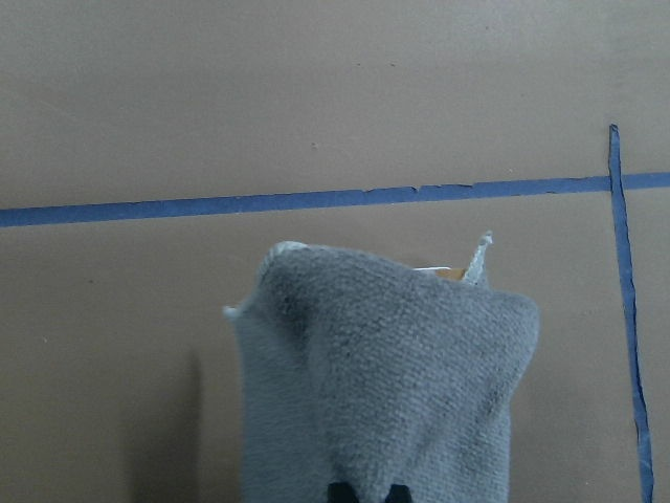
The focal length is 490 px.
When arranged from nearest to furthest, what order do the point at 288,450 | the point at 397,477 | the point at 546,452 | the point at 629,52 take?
the point at 397,477
the point at 288,450
the point at 546,452
the point at 629,52

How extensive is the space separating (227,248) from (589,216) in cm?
23.2

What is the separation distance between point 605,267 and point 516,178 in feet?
0.271

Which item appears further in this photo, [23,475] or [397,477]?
[23,475]

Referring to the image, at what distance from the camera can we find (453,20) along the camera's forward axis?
31.2 cm

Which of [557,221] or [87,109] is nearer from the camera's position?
[87,109]

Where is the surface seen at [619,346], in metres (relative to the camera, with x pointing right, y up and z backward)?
(0.183, -0.059, -0.314)

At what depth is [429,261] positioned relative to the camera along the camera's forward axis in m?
0.302

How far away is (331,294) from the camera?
0.561 ft

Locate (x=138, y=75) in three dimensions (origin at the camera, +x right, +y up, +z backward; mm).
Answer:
(-116, 106, -288)

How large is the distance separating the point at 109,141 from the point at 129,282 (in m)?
0.083

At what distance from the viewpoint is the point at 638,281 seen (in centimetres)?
31.8

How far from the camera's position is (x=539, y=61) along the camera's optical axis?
0.318 meters

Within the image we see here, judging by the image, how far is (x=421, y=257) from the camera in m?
0.302

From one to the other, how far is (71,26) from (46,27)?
0.014m

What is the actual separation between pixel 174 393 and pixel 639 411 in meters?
0.291

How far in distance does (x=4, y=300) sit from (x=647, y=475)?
406 mm

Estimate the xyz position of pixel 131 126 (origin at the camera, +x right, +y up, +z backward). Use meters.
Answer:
(-0.120, 0.075, -0.286)

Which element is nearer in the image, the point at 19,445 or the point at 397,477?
the point at 397,477

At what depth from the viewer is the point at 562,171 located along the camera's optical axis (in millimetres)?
316

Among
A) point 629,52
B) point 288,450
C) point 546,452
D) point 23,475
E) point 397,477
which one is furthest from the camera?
point 629,52

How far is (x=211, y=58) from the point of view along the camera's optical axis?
29.4 cm

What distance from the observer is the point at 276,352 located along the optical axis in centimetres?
19.5
